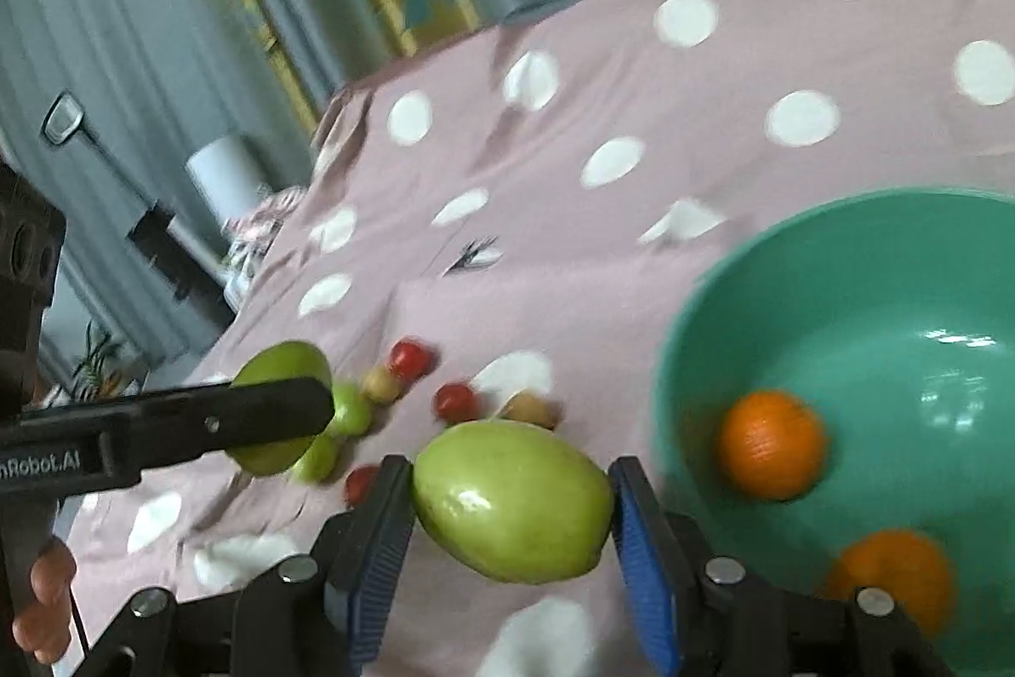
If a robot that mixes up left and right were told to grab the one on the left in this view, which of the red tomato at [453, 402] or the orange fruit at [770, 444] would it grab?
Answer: the orange fruit
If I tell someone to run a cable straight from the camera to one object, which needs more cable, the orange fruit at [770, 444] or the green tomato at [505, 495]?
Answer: the orange fruit
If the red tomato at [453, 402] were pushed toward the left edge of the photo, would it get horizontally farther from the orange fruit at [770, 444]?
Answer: yes
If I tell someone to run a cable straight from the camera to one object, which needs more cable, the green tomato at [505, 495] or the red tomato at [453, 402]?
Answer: the red tomato
